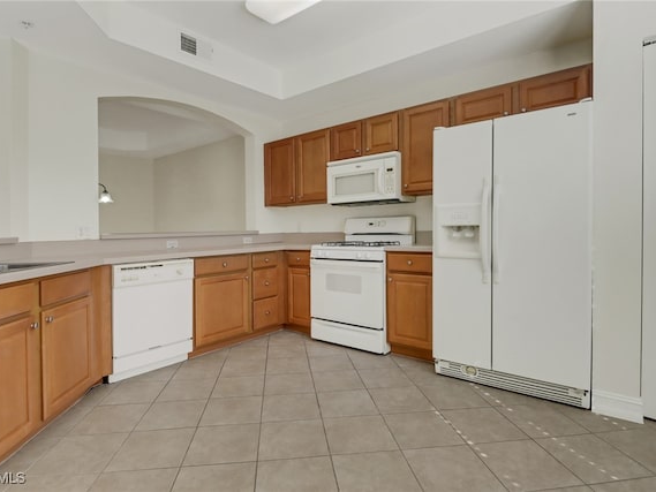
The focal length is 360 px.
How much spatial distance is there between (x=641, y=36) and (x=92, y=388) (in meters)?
3.87

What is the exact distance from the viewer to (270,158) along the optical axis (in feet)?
14.1

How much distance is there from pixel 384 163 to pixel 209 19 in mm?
1840

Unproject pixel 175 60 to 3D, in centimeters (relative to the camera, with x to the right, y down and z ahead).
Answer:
(-123, -149, 288)

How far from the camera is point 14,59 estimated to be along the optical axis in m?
2.44

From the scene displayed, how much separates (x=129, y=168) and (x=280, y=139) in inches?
154

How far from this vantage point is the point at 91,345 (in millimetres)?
2281

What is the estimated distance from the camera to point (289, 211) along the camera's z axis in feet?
14.9

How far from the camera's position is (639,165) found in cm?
201

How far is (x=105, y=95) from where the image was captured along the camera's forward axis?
2.98 metres

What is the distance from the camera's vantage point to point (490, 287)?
7.92 ft

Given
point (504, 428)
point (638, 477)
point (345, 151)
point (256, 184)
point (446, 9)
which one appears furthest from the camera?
point (256, 184)

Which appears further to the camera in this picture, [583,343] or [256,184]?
[256,184]

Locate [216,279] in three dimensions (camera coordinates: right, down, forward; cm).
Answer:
(-98, 29, 315)

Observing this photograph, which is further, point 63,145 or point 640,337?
point 63,145

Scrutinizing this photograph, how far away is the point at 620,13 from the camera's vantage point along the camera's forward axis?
2.05 metres

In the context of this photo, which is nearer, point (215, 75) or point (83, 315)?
point (83, 315)

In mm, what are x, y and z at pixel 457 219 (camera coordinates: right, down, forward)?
(883, -183, 2527)

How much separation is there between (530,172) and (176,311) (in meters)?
2.68

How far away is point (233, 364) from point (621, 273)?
2.62 meters

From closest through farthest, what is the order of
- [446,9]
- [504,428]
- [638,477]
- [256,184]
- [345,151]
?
[638,477] < [504,428] < [446,9] < [345,151] < [256,184]

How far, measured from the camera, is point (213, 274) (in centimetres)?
313

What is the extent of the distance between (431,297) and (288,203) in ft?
6.75
